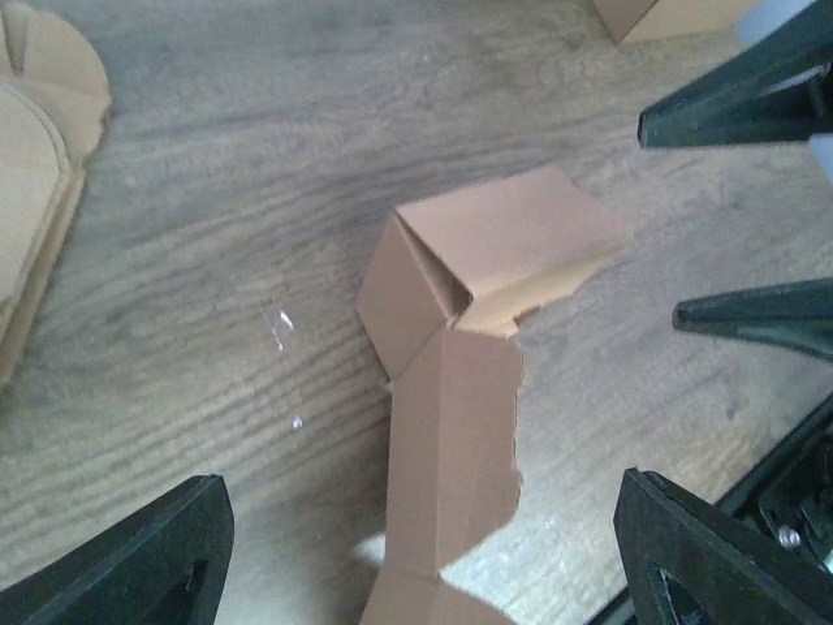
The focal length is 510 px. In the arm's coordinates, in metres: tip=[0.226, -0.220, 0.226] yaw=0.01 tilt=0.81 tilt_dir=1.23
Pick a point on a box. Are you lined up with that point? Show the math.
Box: at (495, 254)
Spot straight below the gripper: (295, 490)
Error right in the image ≈ 0.062 m
Error up in the image ≈ 0.096 m
Image right, in the arm's axes = (cos(yaw), sin(yaw)) = (cos(0.01), sin(0.01)) = (1.000, 0.010)
Image up, in the arm's axes = (-sin(yaw), cos(yaw)) = (-0.010, 1.000)
Move = error right * image right + error up * image up = 0.062 * (1.000, 0.010) + 0.096 * (-0.010, 1.000) = (0.061, 0.097) m
New position = tip + move = (0.226, -0.220) + (0.061, 0.097) = (0.287, -0.123) m
Distance to move = sqrt(0.061^2 + 0.097^2) = 0.115 m
Lined up (within 0.02 m)? 0.115 >= 0.02, so no
